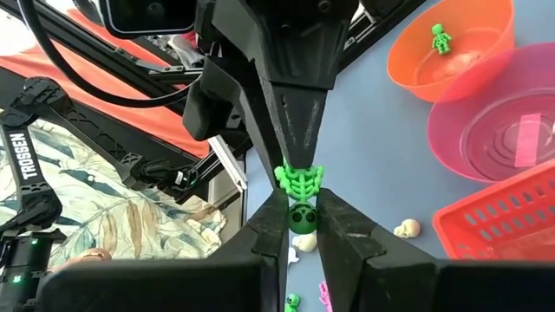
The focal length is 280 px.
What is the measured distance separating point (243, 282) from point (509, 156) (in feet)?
0.911

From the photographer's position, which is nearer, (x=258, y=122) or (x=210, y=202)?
(x=258, y=122)

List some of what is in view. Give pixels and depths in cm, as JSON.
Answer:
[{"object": "orange bowl", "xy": [479, 33], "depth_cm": 30.4}, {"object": "pink bowl", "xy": [512, 117], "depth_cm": 24.3}]

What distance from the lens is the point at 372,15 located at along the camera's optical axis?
44.0 cm

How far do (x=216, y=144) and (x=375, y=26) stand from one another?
343mm

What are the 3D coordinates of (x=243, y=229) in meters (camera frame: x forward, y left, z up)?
(0.071, 0.008, -0.018)

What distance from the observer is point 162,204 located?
79.86 inches

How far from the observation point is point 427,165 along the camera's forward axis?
0.283m

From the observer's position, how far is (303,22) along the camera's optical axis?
0.397 ft

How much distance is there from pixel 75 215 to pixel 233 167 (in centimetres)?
165.4

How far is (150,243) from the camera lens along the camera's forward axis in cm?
188.4

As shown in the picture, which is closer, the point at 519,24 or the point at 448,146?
the point at 448,146

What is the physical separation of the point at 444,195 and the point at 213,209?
214.8 cm

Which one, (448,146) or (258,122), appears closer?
(258,122)

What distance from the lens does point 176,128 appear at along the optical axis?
222.2 centimetres

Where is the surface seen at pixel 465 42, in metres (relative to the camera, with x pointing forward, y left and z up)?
(0.315, -0.215, 0.127)

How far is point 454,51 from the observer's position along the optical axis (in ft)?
1.052

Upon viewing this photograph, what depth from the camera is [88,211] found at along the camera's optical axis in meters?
1.731
